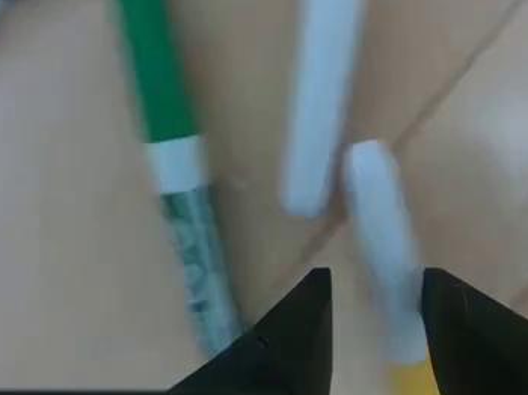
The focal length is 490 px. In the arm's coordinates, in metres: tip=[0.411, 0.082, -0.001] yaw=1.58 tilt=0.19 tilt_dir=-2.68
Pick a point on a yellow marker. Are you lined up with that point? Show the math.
Yellow marker: pixel (385, 288)
Where the gripper would land: (377, 275)
Offset right in the image: about 0.002 m
Offset up in the image: about -0.003 m
Image right, in the arm's axes = (cos(yaw), sin(yaw)) = (cos(1.58), sin(1.58)) = (-0.009, 1.000)
Image up, in the arm's axes = (-sin(yaw), cos(yaw)) = (-1.000, -0.009)
Move = offset right * image right + offset up * image up = 0.002 * (-0.009, 1.000) + (-0.003) * (-1.000, -0.009) = (0.003, 0.002) m
New position = tip + move = (0.411, 0.082) + (0.003, 0.002) = (0.414, 0.084) m
Length of the move = sqrt(0.003^2 + 0.002^2) = 0.004 m
Lined up (within 0.02 m)? 0.004 < 0.02, so yes
